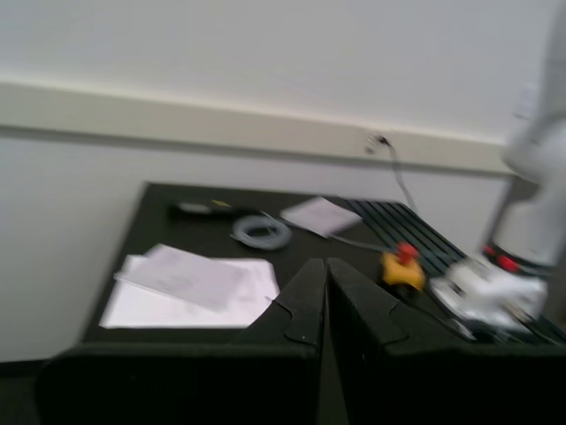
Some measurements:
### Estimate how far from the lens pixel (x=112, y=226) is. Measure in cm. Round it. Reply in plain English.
The distance from the camera to pixel (x=112, y=226) is 111 cm.

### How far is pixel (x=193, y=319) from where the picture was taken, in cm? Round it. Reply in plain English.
Seen from the camera, pixel (x=193, y=319) lies at a depth of 59 cm.

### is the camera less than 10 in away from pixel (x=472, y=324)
no

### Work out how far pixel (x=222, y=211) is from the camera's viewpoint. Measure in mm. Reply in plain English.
From the viewpoint of this photo, pixel (x=222, y=211) is 988 mm away.

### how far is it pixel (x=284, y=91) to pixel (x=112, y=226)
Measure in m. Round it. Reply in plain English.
Between pixel (x=284, y=91) and pixel (x=112, y=226), the distance is 0.69 m.

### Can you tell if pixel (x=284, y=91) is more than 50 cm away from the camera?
yes

